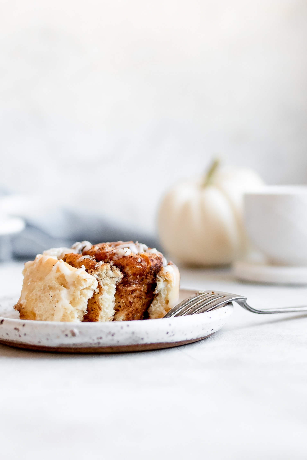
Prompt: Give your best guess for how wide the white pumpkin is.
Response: 0.120 m

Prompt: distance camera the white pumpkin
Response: 0.779 m

